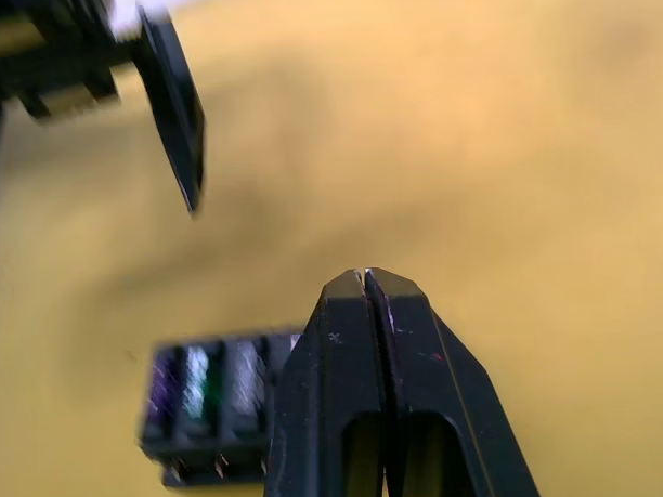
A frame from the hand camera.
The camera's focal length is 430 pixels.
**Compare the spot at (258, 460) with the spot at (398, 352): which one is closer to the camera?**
The spot at (398, 352)

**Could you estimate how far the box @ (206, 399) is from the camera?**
Roughly 13.3 centimeters

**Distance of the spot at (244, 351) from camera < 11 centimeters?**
No

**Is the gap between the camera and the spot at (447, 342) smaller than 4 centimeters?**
No

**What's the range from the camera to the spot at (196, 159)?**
Roughly 15.6 centimeters

